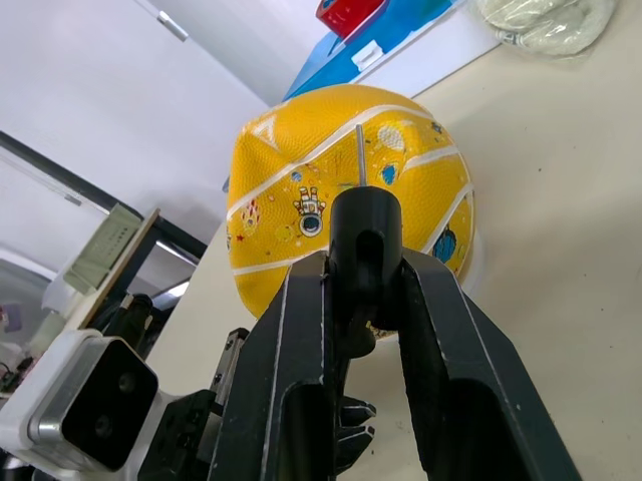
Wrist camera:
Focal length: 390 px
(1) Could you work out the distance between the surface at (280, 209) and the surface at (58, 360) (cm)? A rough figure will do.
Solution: 16 centimetres.
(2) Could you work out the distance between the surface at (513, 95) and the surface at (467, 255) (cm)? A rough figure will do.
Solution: 19 centimetres.
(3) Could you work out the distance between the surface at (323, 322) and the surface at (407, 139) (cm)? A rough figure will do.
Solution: 15 centimetres.
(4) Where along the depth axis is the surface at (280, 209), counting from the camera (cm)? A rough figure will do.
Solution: 27 centimetres.
